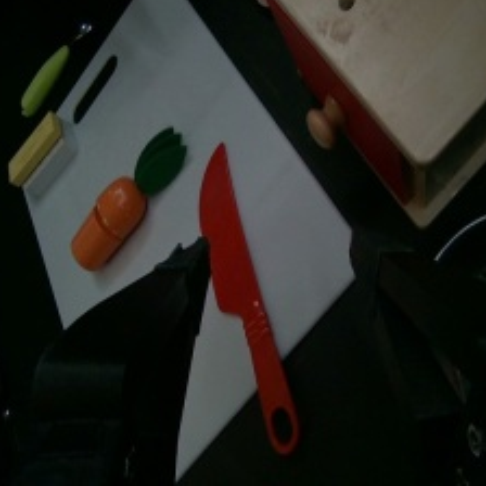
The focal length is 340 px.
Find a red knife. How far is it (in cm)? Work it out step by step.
Location: (237, 289)
Endpoints: (220, 308), (260, 297)
Size in pixels = sqrt((260 - 220)^2 + (308 - 297)^2) = 41 px
Physical size: about 3.5 cm
Distance from the camera = focal length * physical size / size in pixels = 340 * 3.5 / 41 = 29.0 cm
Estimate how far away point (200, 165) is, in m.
0.32
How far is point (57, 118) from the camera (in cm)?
38.7
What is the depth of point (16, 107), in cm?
46.9
